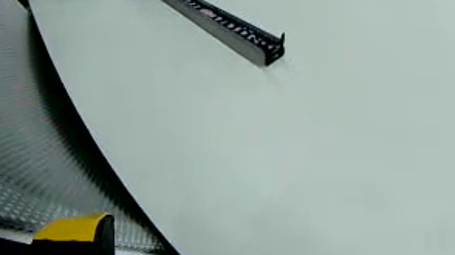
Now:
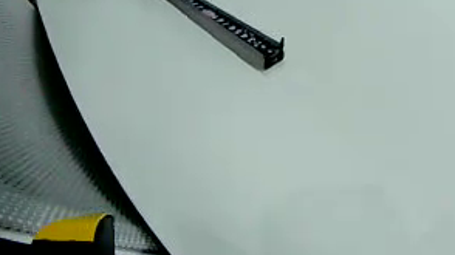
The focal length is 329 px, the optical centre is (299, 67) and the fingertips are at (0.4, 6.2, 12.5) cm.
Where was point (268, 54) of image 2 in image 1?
[269, 51]
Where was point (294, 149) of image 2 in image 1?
[300, 142]
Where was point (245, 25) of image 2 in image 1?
[244, 23]
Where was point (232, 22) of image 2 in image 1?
[231, 20]
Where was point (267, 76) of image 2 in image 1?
[268, 73]
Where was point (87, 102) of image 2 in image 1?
[86, 102]
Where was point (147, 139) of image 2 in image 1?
[150, 137]
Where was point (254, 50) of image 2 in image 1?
[254, 46]
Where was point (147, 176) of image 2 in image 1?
[148, 172]
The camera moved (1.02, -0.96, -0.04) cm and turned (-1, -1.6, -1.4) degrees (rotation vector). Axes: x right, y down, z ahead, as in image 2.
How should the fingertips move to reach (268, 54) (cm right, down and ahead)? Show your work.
Same point in image 1: (269, 51)
Lens distortion: small
With the camera's turn undone = (269, 51) rotated by (1, 1.6, 1.4) degrees = (279, 45)
Shift in x = 279 - 268 = 11 px
Pixels from centre = 279 - 299 = -20 px
Depth = (focal length * move right - pixels from centre * move ahead) / shift = (329 * 1.02 - (-20) * (-0.04)) / 11 = (335.58 - 0.8) / 11 = 334.78 / 11 = 30.4 cm
Right of the camera = (x - centre x) * depth / focal length = (268 - 299) * 30.4 / 329 = -2.9 cm
Down from the camera = (y - centre y) * depth / focal length = (54 - 67) * 30.4 / 329 = -1.2 cm
Offset = (right, down, depth) - fingertips = (-2.9, -1.2, 30.4) - (0.4, 6.2, 12.5) = (-3.3, -7.4, 17.9) cm
Between the fingers? no
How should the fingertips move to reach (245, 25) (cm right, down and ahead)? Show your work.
Same point in image 1: (244, 23)
Lens distortion: small
With the camera's turn undone = (244, 23) rotated by (1, 1.6, 1.4) degrees = (254, 16)
Shift in x = 254 - 245 = 9 px, too small to triangulate
Estimated depth ≈ 33.3 cm
Right of the camera ≈ -5.6 cm
Down from the camera ≈ -4.4 cm
Offset = (right, down, depth) - fingertips = (-5.6, -4.4, 33.3) - (0.4, 6.2, 12.5) = (-6.0, -10.6, 20.8) cm
Between the fingers? no
